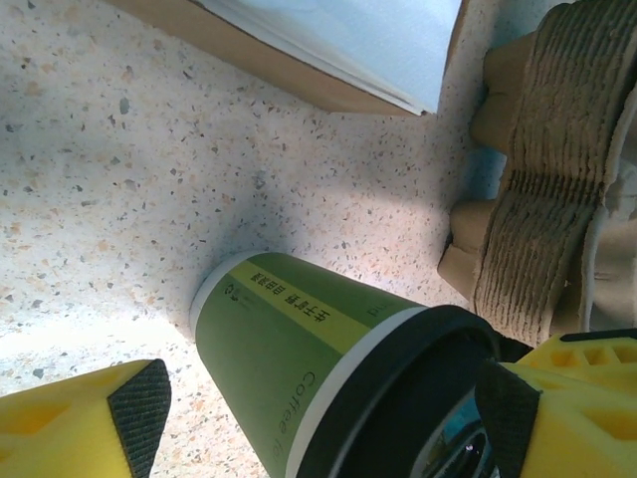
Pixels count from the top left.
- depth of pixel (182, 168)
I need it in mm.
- Looks like 158 millimetres.
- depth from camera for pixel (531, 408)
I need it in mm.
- Around 70 millimetres.
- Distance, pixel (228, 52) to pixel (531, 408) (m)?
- approx 0.139 metres
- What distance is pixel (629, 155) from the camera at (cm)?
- 25.8 centimetres from the camera.
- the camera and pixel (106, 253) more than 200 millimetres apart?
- No.
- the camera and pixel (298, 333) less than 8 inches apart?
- Yes.
